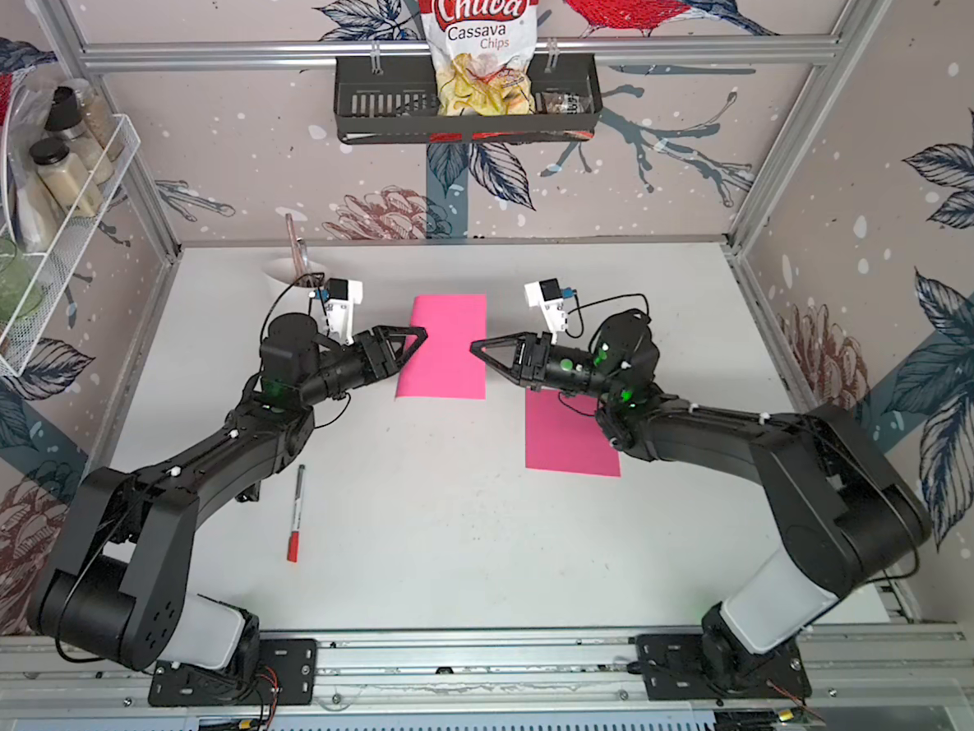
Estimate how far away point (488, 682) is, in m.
0.740
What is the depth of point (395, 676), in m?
0.758
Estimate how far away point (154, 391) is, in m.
1.025
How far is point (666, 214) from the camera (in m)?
1.235
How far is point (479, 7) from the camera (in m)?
0.814
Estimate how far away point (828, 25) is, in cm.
94.4
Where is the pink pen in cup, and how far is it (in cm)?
(297, 247), 105.5 cm
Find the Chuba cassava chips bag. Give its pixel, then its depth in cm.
(478, 6), 81.3 cm
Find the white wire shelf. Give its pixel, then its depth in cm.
(65, 150), 77.3 cm
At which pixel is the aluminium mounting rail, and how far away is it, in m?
(30, 678), 0.759 m
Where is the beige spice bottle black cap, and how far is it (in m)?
(65, 177), 0.773 m
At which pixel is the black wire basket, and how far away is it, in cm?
(375, 94), 96.4 cm
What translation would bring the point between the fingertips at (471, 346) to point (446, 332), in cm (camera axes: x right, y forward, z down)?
-3.3, 1.0, -1.8
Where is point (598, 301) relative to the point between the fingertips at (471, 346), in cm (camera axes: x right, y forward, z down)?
16.5, -2.2, -6.1
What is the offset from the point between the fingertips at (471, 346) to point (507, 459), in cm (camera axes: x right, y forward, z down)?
6.6, 12.6, 18.7
